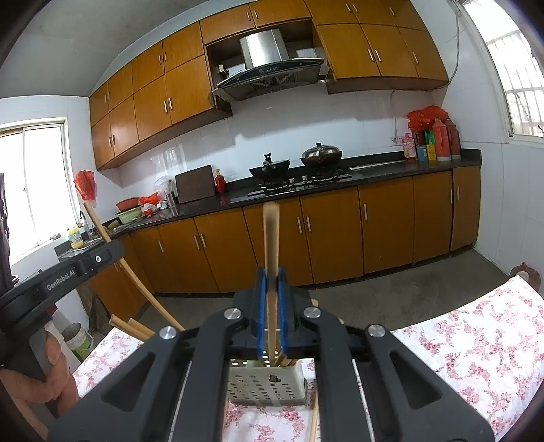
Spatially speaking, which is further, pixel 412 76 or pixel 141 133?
pixel 141 133

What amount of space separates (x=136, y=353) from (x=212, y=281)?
1675mm

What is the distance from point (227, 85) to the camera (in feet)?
4.133

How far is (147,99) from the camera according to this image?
140.1cm

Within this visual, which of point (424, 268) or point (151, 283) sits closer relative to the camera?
point (424, 268)

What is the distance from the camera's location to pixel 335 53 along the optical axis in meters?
1.124

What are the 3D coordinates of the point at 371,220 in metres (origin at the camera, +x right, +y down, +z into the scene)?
(0.664, -0.012, 1.279)

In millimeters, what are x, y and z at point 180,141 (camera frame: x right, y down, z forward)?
(-929, -822, 1883)

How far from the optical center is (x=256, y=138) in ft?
5.826

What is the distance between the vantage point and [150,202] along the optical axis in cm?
198.5

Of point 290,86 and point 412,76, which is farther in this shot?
point 290,86

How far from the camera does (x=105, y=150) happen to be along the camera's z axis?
162.0 cm

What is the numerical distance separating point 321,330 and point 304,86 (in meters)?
1.975

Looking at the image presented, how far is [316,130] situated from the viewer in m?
1.677

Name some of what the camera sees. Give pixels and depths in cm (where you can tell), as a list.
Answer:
- perforated holder (265, 383): 21.0 cm
- loose stick (312, 421)
- flowery bench (476, 326)

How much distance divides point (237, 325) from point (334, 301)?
1.429 meters

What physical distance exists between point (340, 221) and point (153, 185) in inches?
78.07

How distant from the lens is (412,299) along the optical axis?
3.542ft
